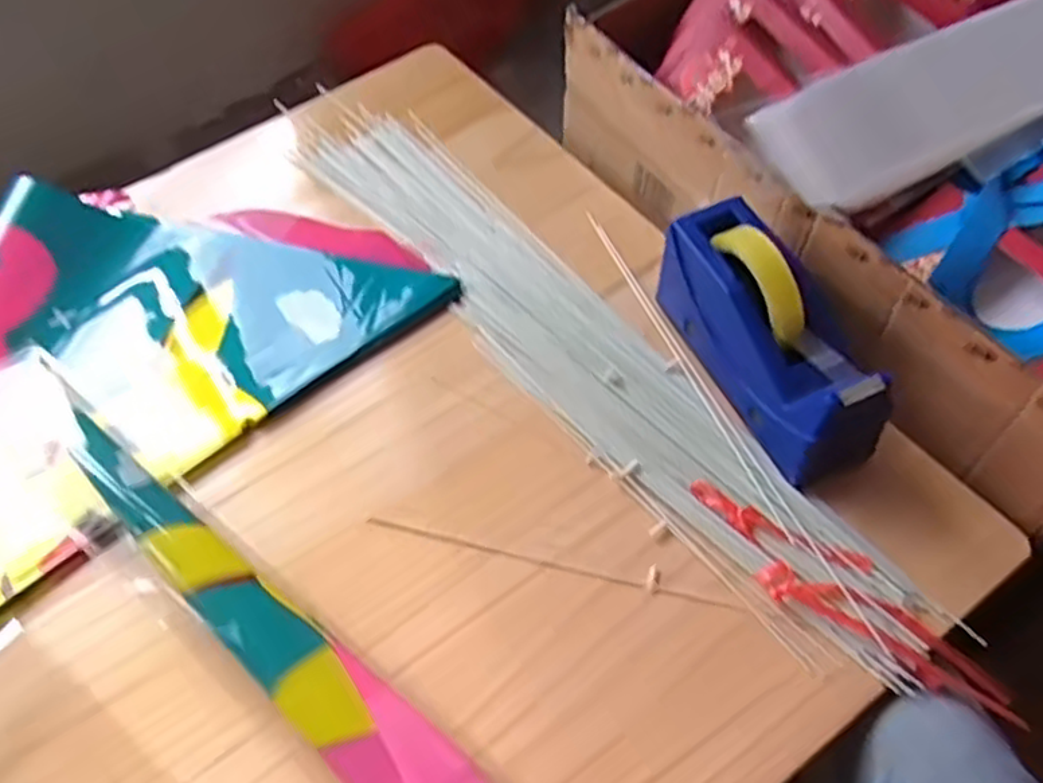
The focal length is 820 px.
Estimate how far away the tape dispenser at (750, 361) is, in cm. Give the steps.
Opposite edges: (677, 218), (861, 462)
Actual size ≈ 22.2 cm
Size in the image = √((861 - 677)² + (462 - 218)²) = 306 px
Distance from the camera = focal length · actual size / size in the image = 820 · 22.2 / 306 = 59.5 cm
